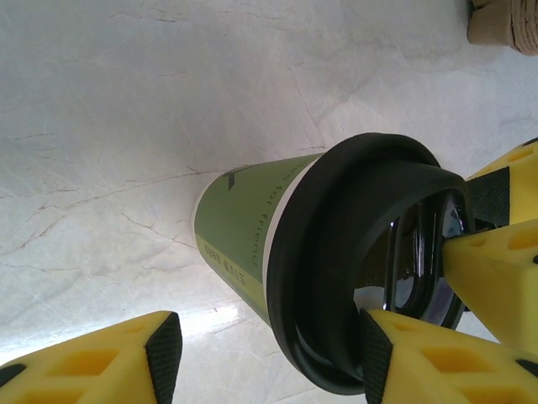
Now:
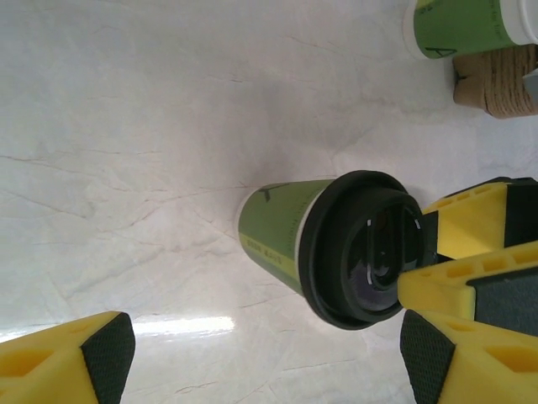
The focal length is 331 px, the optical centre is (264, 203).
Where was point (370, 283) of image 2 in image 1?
moved
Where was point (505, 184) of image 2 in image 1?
moved
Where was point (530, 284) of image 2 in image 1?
moved
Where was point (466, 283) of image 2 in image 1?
moved
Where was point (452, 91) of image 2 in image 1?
[465, 27]
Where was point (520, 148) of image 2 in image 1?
out of view
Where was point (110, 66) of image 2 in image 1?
out of view
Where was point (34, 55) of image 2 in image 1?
out of view
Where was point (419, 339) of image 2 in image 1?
on the gripper
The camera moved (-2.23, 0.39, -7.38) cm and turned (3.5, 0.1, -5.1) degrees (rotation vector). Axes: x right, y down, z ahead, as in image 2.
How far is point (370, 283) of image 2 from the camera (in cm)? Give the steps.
In image 1: it moved, so can't triangulate
Estimated depth: about 16.0 cm
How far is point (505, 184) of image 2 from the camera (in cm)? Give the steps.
In image 1: it moved, so can't triangulate
Estimated depth: about 19.2 cm
